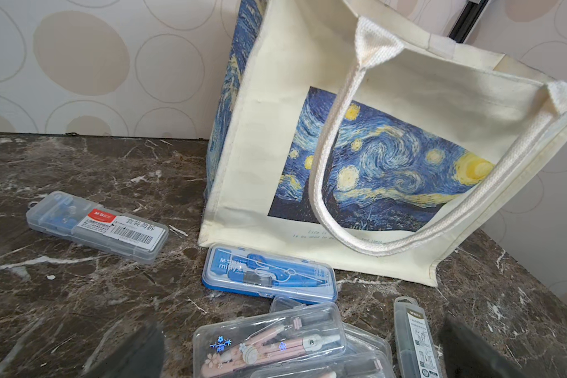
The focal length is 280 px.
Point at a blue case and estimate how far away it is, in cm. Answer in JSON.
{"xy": [242, 271], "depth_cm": 30.7}
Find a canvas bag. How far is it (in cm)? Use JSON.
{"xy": [424, 123], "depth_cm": 27.6}
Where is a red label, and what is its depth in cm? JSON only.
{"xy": [96, 214], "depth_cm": 29.4}
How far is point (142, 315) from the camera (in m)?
0.254
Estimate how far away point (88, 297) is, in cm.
25.0
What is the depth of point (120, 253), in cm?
28.3
